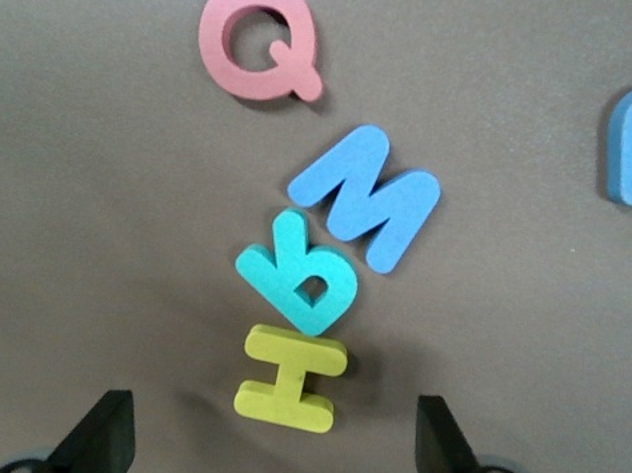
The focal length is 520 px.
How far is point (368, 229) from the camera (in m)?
0.151
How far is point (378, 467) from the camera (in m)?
0.172
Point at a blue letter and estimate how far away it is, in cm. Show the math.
Location: (403, 203)
Edges: (325, 155), (417, 234)
Apparent size = √((417 - 325)² + (234 - 155)²) = 121 px
Actual size ≈ 3.4 cm
Depth = focal length · actual size / apparent size = 520 · 3.4 / 121 = 14.6 cm
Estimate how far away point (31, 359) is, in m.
0.174
